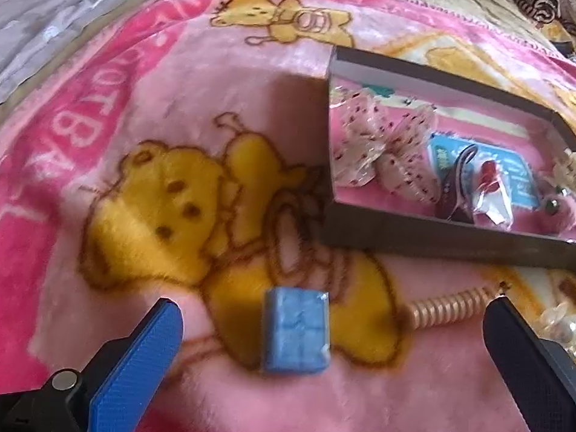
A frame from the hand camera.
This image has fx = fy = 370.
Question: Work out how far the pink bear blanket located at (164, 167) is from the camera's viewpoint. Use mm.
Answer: It's about 256mm away.

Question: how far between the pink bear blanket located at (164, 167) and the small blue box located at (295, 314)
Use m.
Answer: Straight line: 0.154m.

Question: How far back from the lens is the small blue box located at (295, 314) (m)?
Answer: Depth: 0.178m.

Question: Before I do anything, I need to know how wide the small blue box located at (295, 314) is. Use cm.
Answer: roughly 3.2cm

